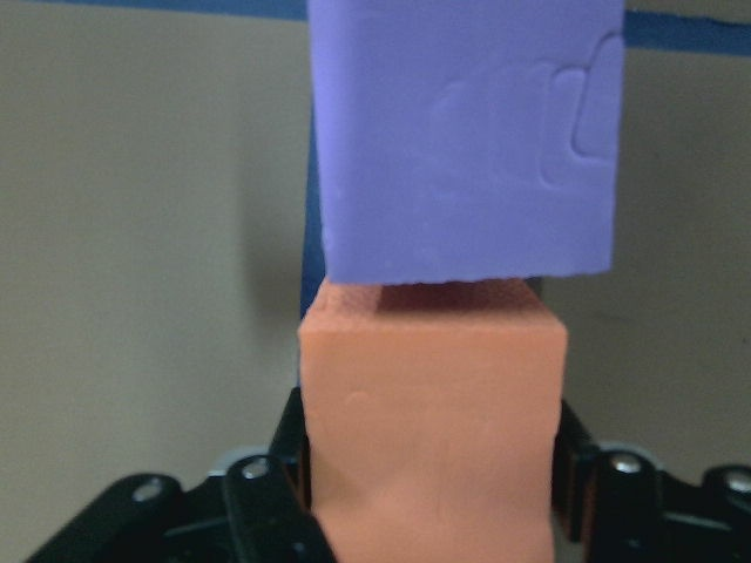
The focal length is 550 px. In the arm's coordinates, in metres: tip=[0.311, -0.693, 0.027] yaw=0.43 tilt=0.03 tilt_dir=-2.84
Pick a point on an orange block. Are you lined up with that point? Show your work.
Orange block: at (428, 424)
Going straight down, the gripper lands at: (424, 412)
Gap right in the image: about 0.001 m
Gap up in the image: about 0.014 m (measured in the arm's xy plane; from this camera angle, the point appears below the landing spot)
Image right, in the arm's axes = (cos(yaw), sin(yaw)) = (cos(0.43), sin(0.43)) = (0.909, 0.417)
Image up, in the arm's axes = (-sin(yaw), cos(yaw)) = (-0.417, 0.909)
Move = gap right * image right + gap up * image up = 0.001 * (0.909, 0.417) + 0.014 * (-0.417, 0.909) = (-0.005, 0.013) m
New position = tip + move = (0.311, -0.693) + (-0.005, 0.013) = (0.306, -0.680) m
Distance to move = sqrt((-0.005)^2 + 0.013^2) = 0.014 m
Lined up (within 0.02 m)? 0.014 < 0.02, so yes
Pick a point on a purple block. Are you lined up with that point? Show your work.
Purple block: at (464, 141)
Going straight down, the gripper lands at: (424, 412)
Gap right in the image: about 0.007 m
Gap up in the image: about 0.075 m
Image right, in the arm's axes = (cos(yaw), sin(yaw)) = (cos(0.43), sin(0.43)) = (0.909, 0.417)
Image up, in the arm's axes = (-sin(yaw), cos(yaw)) = (-0.417, 0.909)
Move = gap right * image right + gap up * image up = 0.007 * (0.909, 0.417) + 0.075 * (-0.417, 0.909) = (-0.025, 0.071) m
New position = tip + move = (0.311, -0.693) + (-0.025, 0.071) = (0.286, -0.622) m
Distance to move = sqrt((-0.025)^2 + 0.071^2) = 0.075 m
Lined up (within 0.02 m)? 0.075 >= 0.02, so no
